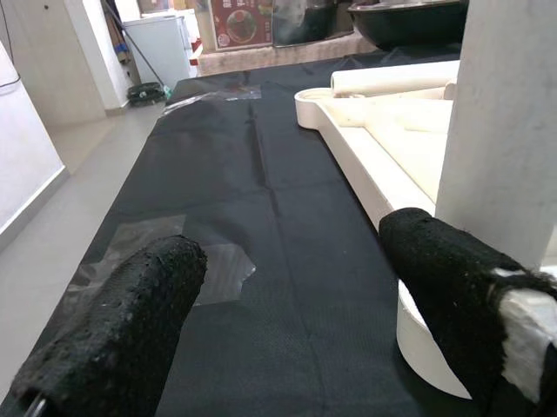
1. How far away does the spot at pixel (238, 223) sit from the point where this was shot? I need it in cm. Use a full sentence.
The camera sees the spot at pixel (238, 223) at a depth of 27.4 centimeters.
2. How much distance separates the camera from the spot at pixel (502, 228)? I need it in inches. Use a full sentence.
In this image, the depth of the spot at pixel (502, 228) is roughly 3.8 inches.
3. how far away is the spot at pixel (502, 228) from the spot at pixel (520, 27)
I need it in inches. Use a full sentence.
The distance of the spot at pixel (520, 27) from the spot at pixel (502, 228) is about 2.0 inches.
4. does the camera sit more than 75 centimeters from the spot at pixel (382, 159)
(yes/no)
no
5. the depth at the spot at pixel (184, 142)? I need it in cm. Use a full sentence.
The camera is separated from the spot at pixel (184, 142) by 44.0 centimeters.
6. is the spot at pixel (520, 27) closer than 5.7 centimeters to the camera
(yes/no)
no
